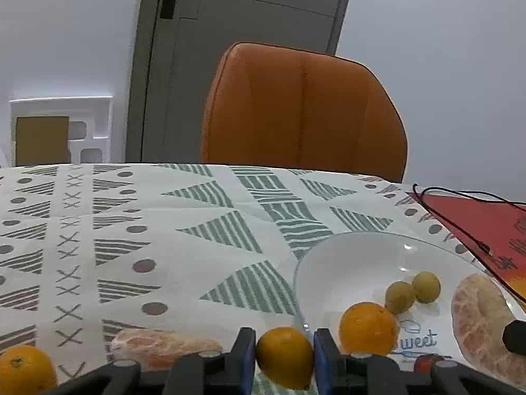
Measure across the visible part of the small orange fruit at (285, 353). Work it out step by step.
Actual size ≈ 2.2 cm
Edge pixels: (285, 326), (285, 387)
Size in the image = 387 - 326 = 61 px
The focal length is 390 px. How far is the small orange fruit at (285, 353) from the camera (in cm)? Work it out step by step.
Distance from the camera = focal length · actual size / size in the image = 390 · 2.2 / 61 = 14.1 cm
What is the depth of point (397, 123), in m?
0.833
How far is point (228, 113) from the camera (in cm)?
65.7
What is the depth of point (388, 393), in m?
0.083
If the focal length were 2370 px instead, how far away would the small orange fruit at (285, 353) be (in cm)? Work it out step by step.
Distance from the camera = focal length · actual size / size in the image = 2370 · 2.2 / 61 = 85.5 cm
